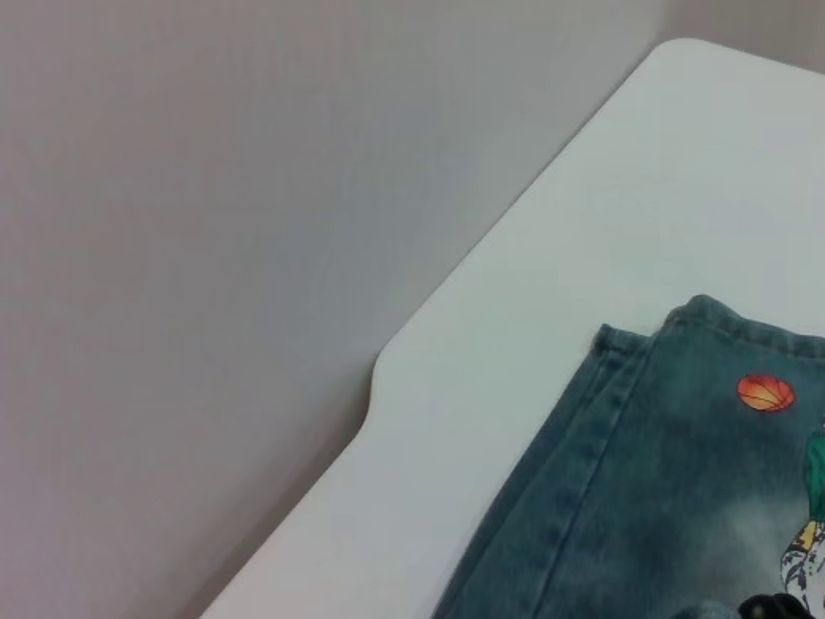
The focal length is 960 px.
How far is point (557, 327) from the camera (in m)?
0.556
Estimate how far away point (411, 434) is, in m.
0.510
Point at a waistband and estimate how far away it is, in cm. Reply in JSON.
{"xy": [703, 310], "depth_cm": 55.7}
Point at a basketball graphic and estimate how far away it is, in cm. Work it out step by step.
Position in the image: (763, 391)
Edge pixels: (738, 392), (794, 392)
Span in pixels = 794 − 738 = 56 px
Real span ≈ 2.9 cm
Distance = focal length × real span ÷ span in pixels = 960 × 2.9 ÷ 56 = 49.7 cm
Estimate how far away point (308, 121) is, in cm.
40.9
